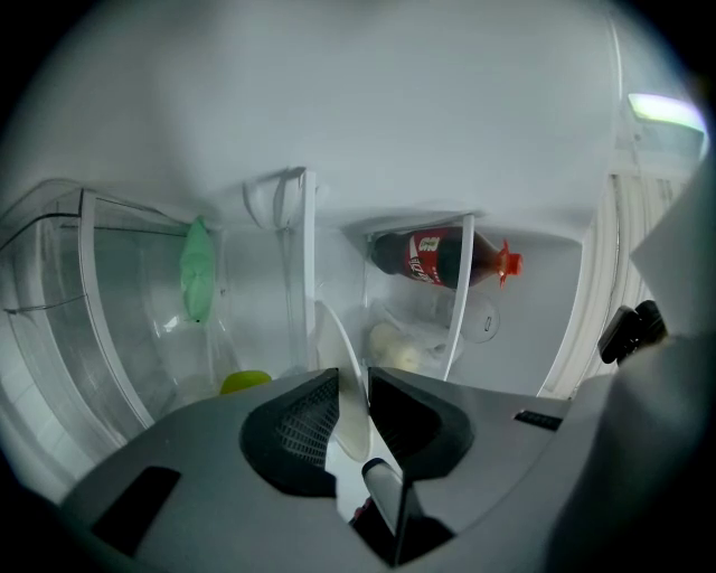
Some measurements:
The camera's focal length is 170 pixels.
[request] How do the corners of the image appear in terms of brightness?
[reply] Dark, with heavy vignetting
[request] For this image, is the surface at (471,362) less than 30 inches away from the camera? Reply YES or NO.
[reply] YES.
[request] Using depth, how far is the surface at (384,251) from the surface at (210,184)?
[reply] 12.9 inches.
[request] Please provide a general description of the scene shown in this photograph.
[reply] The photograph shows the interior of what appears to be a refrigerator, with pale walls, shelves and clear drawers, seen through a wide-angle lens. A bottle of dark liquid with a red label lies on its side, and a green item and a yellow-green item are visible toward the left. A gripper with dark fingertips occupies the lower part of the view and appears to hold a thin, pale object.
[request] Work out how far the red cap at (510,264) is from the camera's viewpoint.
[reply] 6.9 inches.
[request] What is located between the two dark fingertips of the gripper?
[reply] A thin, pale, curved object
